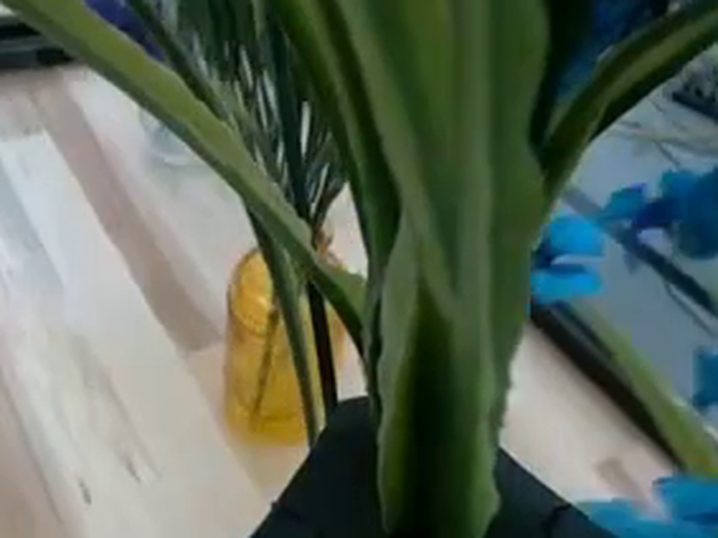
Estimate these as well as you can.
Query: Range to the spot at (64, 257)?
A) 21.5 inches
B) 15.2 inches
Result: A)
Query: In this image, which is closer: the spot at (551, 336) or the spot at (34, 450)?
A) the spot at (551, 336)
B) the spot at (34, 450)
Result: B)
Query: distance camera the spot at (435, 77)
A) 1.3 inches
B) 0.7 inches
C) 0.4 inches
D) 2.6 inches
Result: D)
Query: how far apart the spot at (551, 336) and the spot at (34, 450)
A) 13.2 inches
B) 22.5 inches
C) 38.5 inches
D) 65.8 inches
Result: A)
Query: What depth would a depth sensor at the camera report for the spot at (21, 521)?
A) 24.3 inches
B) 61.2 inches
C) 15.4 inches
D) 38.6 inches
Result: C)
Query: How far back from the lens is the spot at (102, 303)?
A) 11.3 inches
B) 20.4 inches
C) 6.2 inches
D) 3.4 inches
Result: B)
